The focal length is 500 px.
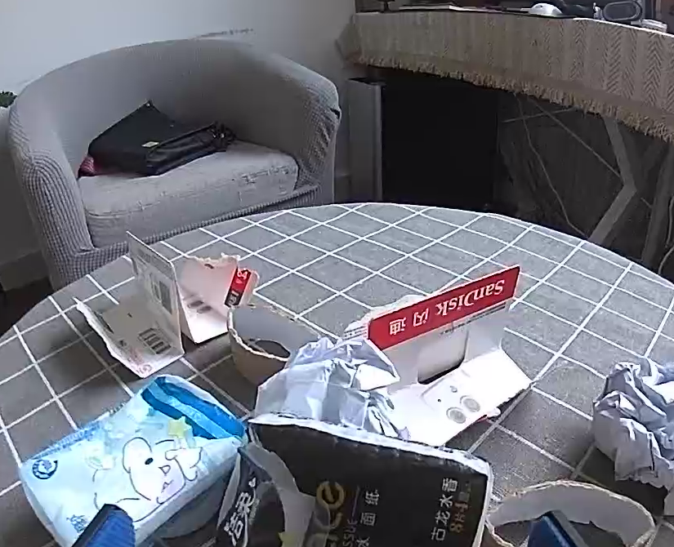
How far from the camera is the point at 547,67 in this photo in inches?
35.73

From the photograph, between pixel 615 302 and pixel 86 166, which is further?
pixel 86 166

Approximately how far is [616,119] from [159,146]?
0.967 m

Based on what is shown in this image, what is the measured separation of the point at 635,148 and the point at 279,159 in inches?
32.26

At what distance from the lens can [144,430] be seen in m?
0.161

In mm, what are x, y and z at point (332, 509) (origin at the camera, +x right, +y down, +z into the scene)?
(-1, 61, 121)

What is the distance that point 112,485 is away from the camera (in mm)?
139

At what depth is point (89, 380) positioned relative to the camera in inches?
9.04

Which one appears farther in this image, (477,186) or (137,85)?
(477,186)

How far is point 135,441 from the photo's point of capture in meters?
0.156

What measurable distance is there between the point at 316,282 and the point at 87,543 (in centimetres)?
23.1

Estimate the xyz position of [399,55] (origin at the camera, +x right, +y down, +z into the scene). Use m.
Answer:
(0.183, -0.652, 1.380)

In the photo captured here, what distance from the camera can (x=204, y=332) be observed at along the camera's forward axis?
0.256 meters

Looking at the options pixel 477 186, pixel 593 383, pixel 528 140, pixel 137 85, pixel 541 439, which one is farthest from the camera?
pixel 477 186

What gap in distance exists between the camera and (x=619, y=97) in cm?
76.4

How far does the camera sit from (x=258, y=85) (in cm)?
117.4

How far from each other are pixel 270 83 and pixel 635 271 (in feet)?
3.328
